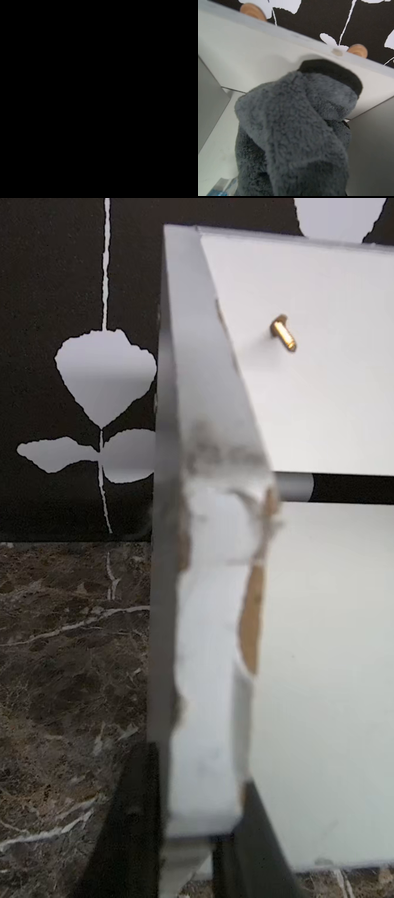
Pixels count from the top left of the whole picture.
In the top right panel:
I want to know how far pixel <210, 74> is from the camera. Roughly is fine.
5 inches
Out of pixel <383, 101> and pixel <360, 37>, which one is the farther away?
pixel <360, 37>
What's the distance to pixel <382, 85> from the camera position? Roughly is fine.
3 inches
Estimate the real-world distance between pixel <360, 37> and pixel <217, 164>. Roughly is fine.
15 inches
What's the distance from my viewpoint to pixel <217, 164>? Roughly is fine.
5 inches
